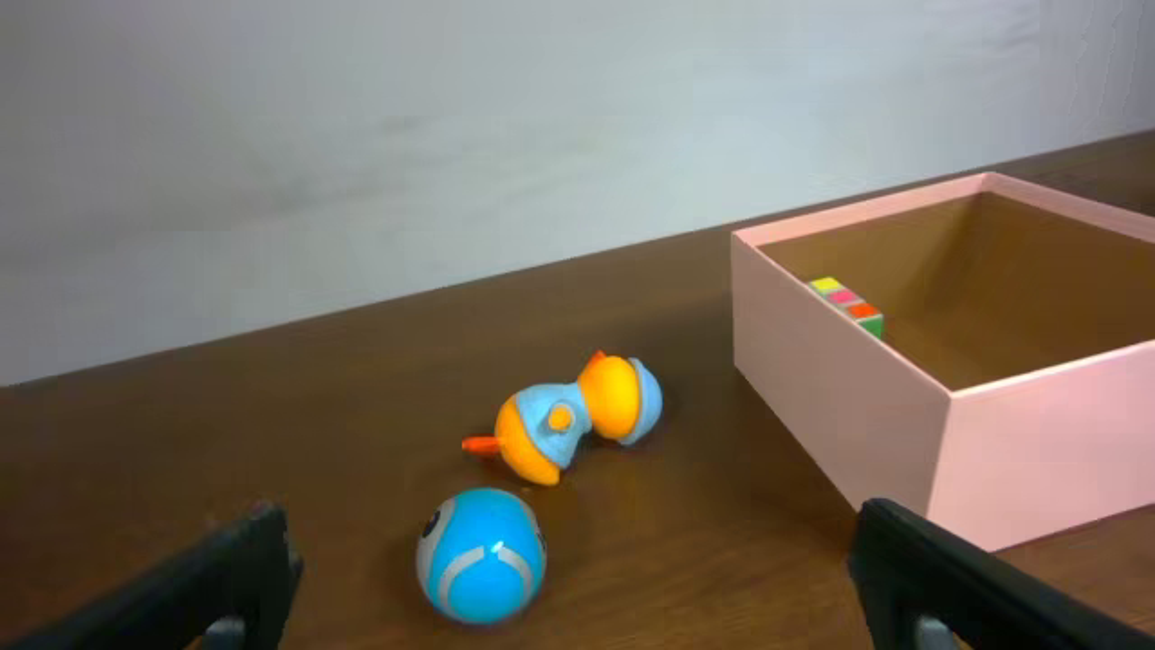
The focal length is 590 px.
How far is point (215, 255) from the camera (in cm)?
56.5
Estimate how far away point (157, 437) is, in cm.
46.2
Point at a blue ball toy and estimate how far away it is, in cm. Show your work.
Location: (482, 544)
Edge pixels: (417, 556), (544, 556)
Size in pixels = 544 - 417 = 127 px
True size ≈ 5.6 cm
Distance from the camera = focal length * true size / size in pixels = 590 * 5.6 / 127 = 26.0 cm
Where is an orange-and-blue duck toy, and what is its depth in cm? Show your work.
Location: (607, 405)
Edge pixels: (502, 456), (652, 377)
Size in pixels = sqrt((652 - 502)^2 + (456 - 377)^2) = 170 px
True size ≈ 10.0 cm
Distance from the camera = focal length * true size / size in pixels = 590 * 10.0 / 170 = 34.7 cm
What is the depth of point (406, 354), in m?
0.514
